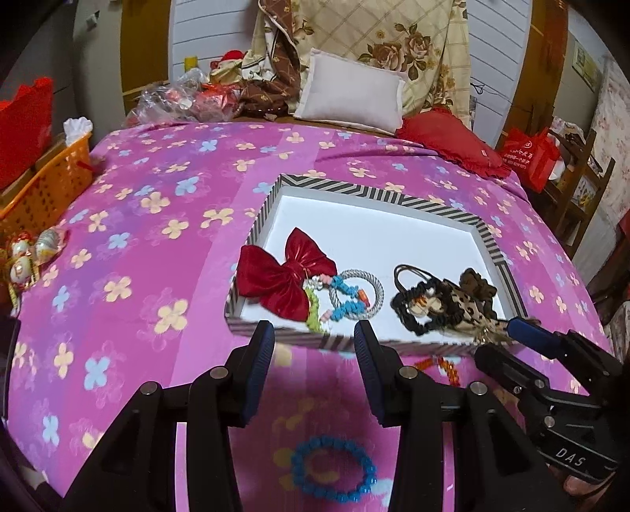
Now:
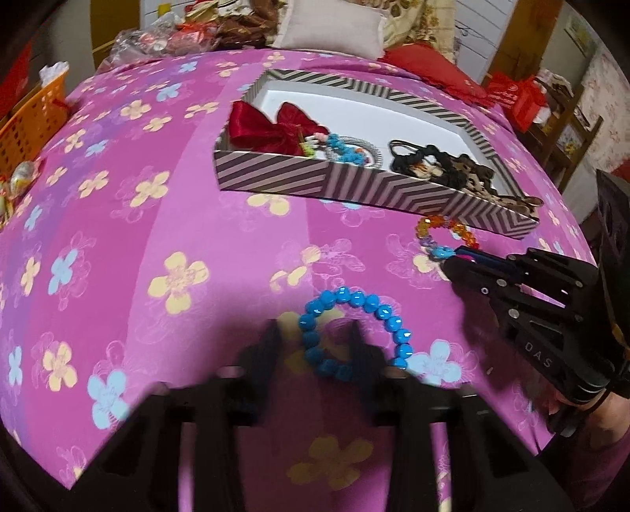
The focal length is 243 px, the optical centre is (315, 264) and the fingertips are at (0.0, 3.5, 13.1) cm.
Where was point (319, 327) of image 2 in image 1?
[306, 462]
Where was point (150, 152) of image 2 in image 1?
[169, 268]
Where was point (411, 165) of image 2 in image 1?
[412, 299]
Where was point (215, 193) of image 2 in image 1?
[228, 337]
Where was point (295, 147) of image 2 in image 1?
[300, 293]
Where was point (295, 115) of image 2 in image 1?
[302, 248]
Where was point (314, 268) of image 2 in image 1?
[307, 416]
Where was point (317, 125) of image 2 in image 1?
[324, 258]
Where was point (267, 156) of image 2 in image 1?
[272, 325]
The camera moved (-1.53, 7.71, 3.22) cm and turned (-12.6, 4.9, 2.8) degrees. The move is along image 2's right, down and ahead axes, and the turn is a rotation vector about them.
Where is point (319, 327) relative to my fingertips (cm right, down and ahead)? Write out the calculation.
Same point in image 1: (306, 462)
Lens distortion: too large to triangulate
Depth ≈ 13.1 cm
Right of the camera = (x - centre x) * depth / focal length = (319 - 315) * 13.1 / 243 = 0.2 cm
Down from the camera = (y - centre y) * depth / focal length = (327 - 264) * 13.1 / 243 = 3.4 cm
From the fingertips = (right, down, depth) - fingertips = (0.2, 3.4, 13.1) - (0.0, 3.5, 13.1) = (0.2, -0.1, 0.0) cm
Would closing now pinch that exact spot? yes
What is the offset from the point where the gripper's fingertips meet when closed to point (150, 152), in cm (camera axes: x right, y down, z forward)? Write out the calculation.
Same point in image 1: (169, 268)
Lens distortion: too large to triangulate
Depth ≈ 18.3 cm
Right of the camera ≈ -16.6 cm
Down from the camera ≈ -11.3 cm
From the fingertips = (right, down, depth) - fingertips = (-16.6, -11.3, 18.3) - (0.0, 3.5, 13.1) = (-16.6, -14.8, 5.2) cm
Would closing now pinch that exact spot? no
